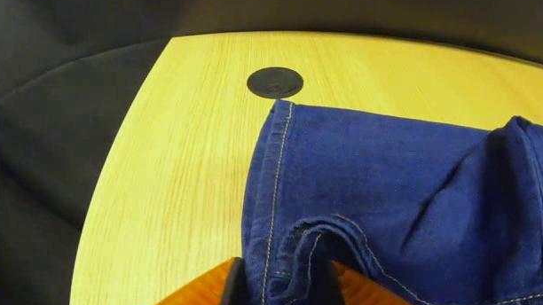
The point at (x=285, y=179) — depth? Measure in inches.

6.7

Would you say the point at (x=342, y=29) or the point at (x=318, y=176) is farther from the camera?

point at (x=342, y=29)

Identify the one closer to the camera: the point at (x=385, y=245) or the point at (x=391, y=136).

point at (x=385, y=245)

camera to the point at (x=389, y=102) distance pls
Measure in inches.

9.8

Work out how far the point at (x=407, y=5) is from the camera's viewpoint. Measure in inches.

11.7

